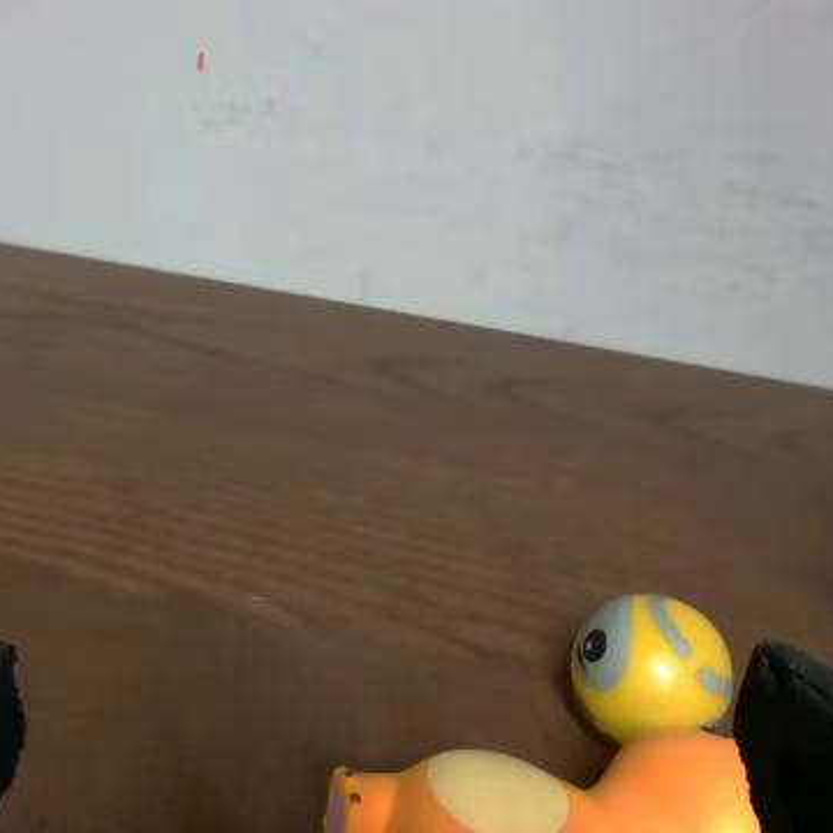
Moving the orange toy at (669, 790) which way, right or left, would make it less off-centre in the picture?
left

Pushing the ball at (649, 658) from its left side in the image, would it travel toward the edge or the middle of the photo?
the edge

